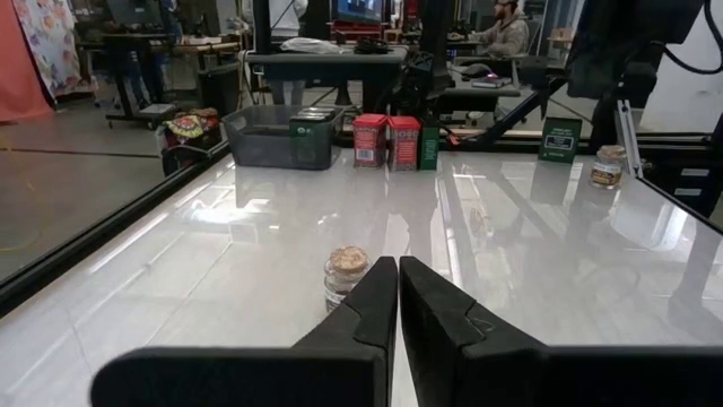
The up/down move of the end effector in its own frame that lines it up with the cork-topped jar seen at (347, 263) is 8.2 cm down.
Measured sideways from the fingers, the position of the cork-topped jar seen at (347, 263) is 2.4 cm left.
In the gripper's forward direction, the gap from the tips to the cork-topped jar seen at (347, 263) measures 15.3 cm.
